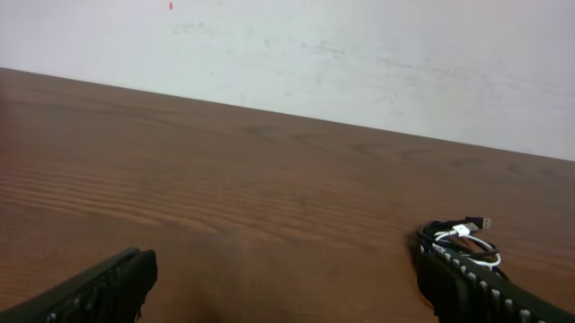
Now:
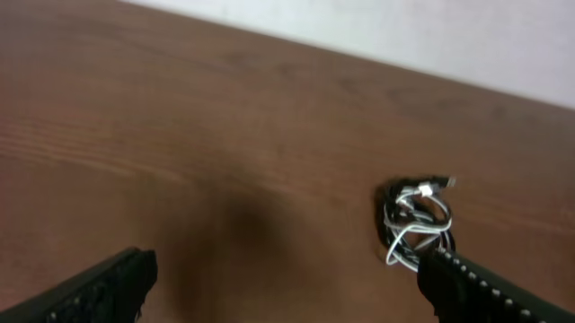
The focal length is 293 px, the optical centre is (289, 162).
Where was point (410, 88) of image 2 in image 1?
[419, 150]
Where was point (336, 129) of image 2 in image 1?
[356, 184]
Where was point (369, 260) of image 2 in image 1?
[417, 307]
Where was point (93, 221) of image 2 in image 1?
hidden
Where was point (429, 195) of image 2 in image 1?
[467, 234]
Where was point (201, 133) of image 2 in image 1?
[225, 188]
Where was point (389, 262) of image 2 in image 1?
hidden
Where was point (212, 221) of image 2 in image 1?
[238, 266]
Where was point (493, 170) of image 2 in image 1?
[527, 217]
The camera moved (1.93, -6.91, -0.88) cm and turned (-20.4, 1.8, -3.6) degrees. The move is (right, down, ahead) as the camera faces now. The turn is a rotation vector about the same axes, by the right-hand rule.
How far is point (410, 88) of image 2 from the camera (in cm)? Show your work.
Same point in image 1: (419, 150)
Lens distortion: small
Without the rotation = (419, 150) rotated by (20.4, -1.8, 3.6) degrees = (422, 49)
Disparity in y = 49 - 88 = -39 px
Pixels from centre = 49 - 162 = -113 px
Depth = (focal length * move down - pixels from centre * move ahead) / disparity = (293 * (-6.91) - (-113) * (-0.88)) / (-39) = (-2024.63 - 99.44) / (-39) = -2124.07 / (-39) = 54.5 cm
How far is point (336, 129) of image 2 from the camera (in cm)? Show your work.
Same point in image 1: (356, 184)
Lens distortion: small
Without the rotation = (356, 184) rotated by (20.4, -1.8, 3.6) degrees = (350, 82)
Disparity in y = 82 - 129 = -47 px
Pixels from centre = 82 - 162 = -80 px
Depth = (focal length * move down - pixels from centre * move ahead) / disparity = (293 * (-6.91) - (-80) * (-0.88)) / (-47) = (-2024.63 - 70.4) / (-47) = -2095.03 / (-47) = 44.6 cm
